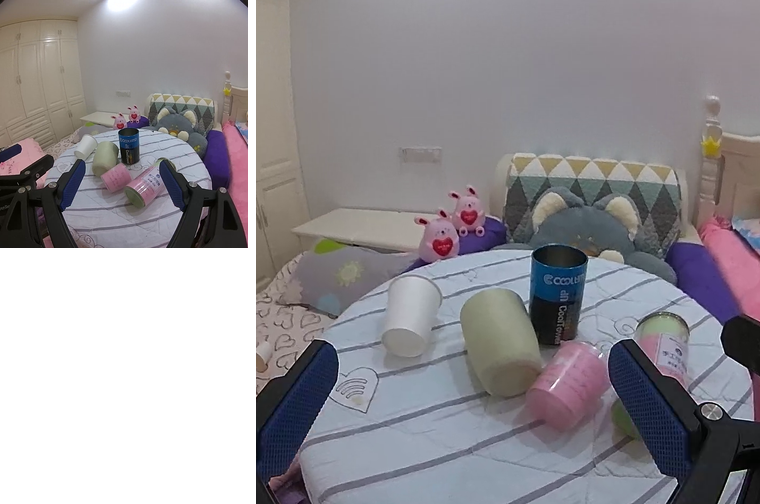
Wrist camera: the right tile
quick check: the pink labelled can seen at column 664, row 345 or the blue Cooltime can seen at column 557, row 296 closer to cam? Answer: the pink labelled can
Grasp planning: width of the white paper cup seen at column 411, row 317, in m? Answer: approx. 0.063 meters
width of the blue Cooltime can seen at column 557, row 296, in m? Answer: approx. 0.062 meters
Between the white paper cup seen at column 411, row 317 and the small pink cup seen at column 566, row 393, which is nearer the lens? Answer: the small pink cup
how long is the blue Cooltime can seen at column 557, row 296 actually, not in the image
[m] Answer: approx. 0.125 meters
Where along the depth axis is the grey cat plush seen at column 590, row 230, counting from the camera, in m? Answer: approx. 1.001 meters
